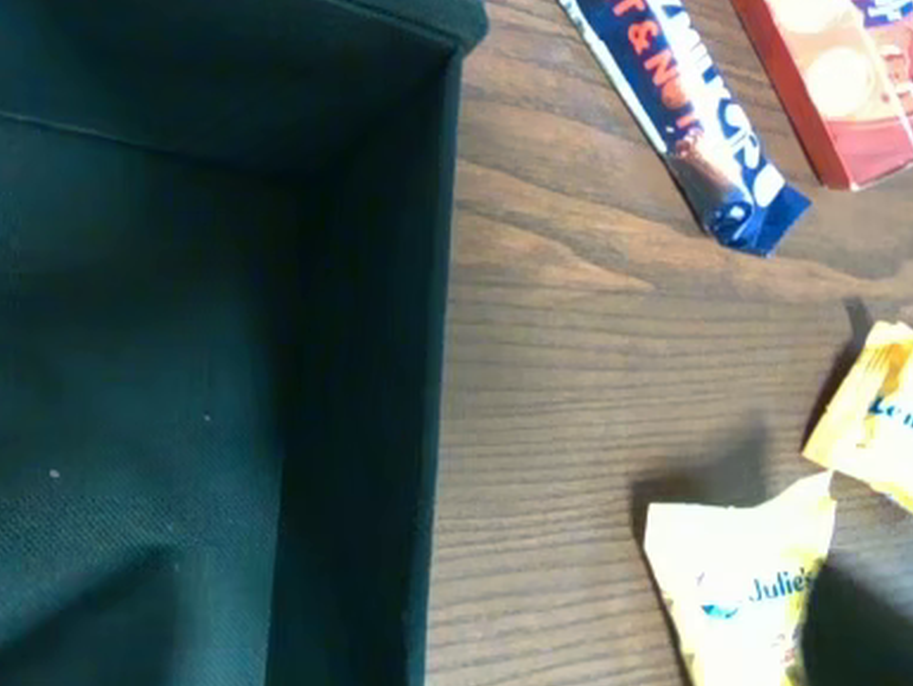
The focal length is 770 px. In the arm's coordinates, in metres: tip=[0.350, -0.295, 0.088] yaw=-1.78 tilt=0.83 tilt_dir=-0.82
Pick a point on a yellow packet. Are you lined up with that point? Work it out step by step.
Yellow packet: at (899, 435)
Going straight down, the gripper lands at: (376, 562)
Offset right in the picture ≈ 0.219 m
Offset up in the picture ≈ 0.026 m
Picture right, in the arm's axes = (cos(yaw), sin(yaw)) = (cos(-1.78), sin(-1.78)) = (-0.208, -0.978)
Picture up, in the arm's axes = (-sin(yaw), cos(yaw)) = (0.978, -0.208)
Move = offset right * picture right + offset up * picture up = 0.219 * (-0.208, -0.978) + 0.026 * (0.978, -0.208) = (-0.020, -0.220) m
Target = tip + move = (0.350, -0.295) + (-0.020, -0.220) = (0.330, -0.515) m
Distance to move = sqrt((-0.020)^2 + (-0.220)^2) = 0.221 m
Lined up (within 0.02 m)? 0.221 >= 0.02, so no
